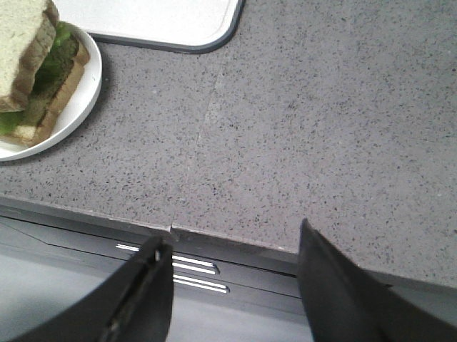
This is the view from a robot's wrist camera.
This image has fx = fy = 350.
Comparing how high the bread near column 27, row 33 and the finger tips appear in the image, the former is higher.
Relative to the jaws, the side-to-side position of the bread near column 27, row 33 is 7 inches to the left.
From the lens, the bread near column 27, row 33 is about 13 inches away.
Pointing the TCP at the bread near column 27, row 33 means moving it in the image up.
